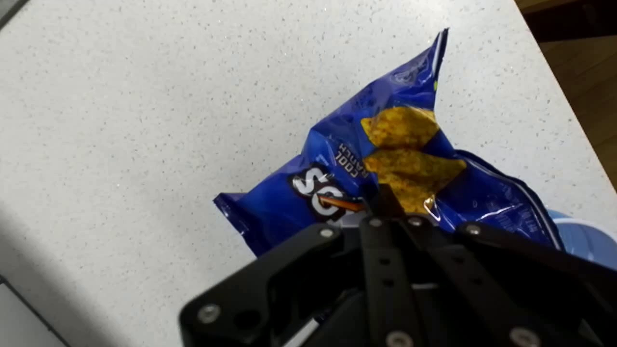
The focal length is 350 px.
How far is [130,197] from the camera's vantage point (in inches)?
15.13

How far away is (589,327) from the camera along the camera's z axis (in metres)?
0.09

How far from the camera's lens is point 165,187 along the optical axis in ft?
1.23

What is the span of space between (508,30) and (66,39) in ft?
1.33

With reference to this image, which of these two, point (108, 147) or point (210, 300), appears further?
point (108, 147)

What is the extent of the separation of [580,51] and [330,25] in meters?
1.12

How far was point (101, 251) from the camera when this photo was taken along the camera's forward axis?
16.09 inches

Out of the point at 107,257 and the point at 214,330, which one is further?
the point at 107,257

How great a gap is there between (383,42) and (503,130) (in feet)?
0.45

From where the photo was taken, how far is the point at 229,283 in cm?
9.3

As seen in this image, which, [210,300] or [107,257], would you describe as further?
[107,257]

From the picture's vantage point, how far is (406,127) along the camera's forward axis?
15.5 cm

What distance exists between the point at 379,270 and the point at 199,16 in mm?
309

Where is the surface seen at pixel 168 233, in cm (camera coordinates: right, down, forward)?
(-16.0, 7.2, 39.2)

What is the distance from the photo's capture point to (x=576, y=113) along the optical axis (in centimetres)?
111.4

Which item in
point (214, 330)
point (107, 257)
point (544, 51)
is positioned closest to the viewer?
point (214, 330)

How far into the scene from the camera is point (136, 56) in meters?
0.34

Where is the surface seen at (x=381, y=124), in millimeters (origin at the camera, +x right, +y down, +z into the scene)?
(31, -20, 157)

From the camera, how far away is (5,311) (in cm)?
42.0

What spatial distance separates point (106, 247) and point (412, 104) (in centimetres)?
39.6

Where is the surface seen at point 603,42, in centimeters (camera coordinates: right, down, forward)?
(87.3, -38.1, 105.3)

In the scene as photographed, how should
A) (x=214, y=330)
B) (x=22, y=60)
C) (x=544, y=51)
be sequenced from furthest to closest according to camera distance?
(x=544, y=51) > (x=22, y=60) > (x=214, y=330)

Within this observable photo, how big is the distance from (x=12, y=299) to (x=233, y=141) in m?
0.35
